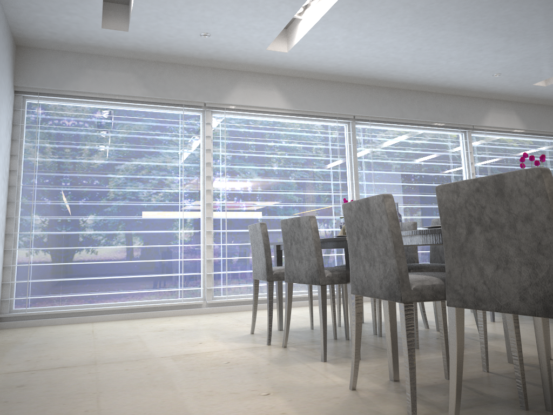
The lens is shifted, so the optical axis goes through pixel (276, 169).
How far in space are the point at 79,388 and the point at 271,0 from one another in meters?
2.92

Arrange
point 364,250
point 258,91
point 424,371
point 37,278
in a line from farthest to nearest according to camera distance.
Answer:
1. point 258,91
2. point 37,278
3. point 424,371
4. point 364,250

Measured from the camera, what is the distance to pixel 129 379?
2221 millimetres

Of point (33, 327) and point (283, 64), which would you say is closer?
point (33, 327)

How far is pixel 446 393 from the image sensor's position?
1.87 meters

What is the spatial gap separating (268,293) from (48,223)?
247cm

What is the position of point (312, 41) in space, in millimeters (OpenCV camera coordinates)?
(337, -1205, 4477)

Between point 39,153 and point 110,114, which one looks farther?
point 110,114

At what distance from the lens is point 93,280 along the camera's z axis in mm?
4430

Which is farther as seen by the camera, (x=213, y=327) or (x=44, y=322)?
(x=44, y=322)

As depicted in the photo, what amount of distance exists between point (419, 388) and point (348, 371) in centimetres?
40

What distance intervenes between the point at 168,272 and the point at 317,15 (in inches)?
110

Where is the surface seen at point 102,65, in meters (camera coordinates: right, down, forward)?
(-1.69, -1.01, 4.63)

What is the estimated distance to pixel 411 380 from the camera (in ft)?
5.13

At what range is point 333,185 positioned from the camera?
551 cm

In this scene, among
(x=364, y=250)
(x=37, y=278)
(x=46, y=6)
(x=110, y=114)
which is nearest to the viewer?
(x=364, y=250)

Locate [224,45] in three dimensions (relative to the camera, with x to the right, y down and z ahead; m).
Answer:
(-0.49, -1.17, 4.52)

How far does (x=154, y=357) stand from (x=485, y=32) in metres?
3.89

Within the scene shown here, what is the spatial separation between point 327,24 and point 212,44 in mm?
1097

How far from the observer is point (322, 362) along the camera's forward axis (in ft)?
8.00

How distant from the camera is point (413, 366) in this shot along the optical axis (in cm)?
158

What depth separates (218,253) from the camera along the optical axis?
4.89 m

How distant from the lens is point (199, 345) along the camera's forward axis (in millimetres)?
3017
